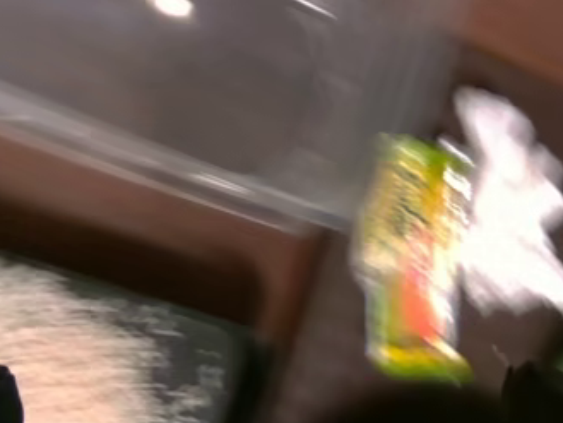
[request] If one person said the snack wrapper near (413, 223) is left of the white tissue near (515, 274) and another said the white tissue near (515, 274) is left of the snack wrapper near (413, 223), which claim would be wrong, the second claim or the first claim?
A) the first claim B) the second claim
[reply] B
[request] In a pixel editor, which arrow, right or left, would you hold to drag a marker placed on the white tissue near (515, 274) over to the snack wrapper near (413, 223)?
A) left B) right
[reply] A
